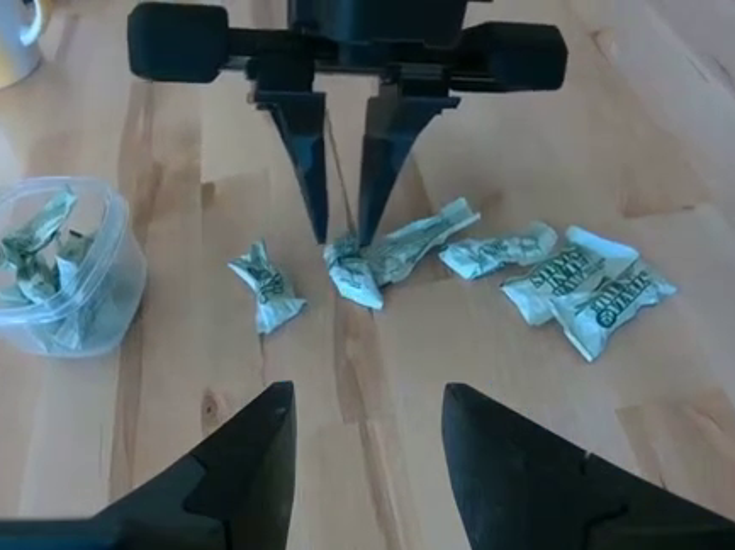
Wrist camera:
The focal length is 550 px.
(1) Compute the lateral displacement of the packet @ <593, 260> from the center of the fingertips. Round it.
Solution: 11 centimetres to the right, more or less.
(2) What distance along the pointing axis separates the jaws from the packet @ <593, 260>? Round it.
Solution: Looks like 15 centimetres.
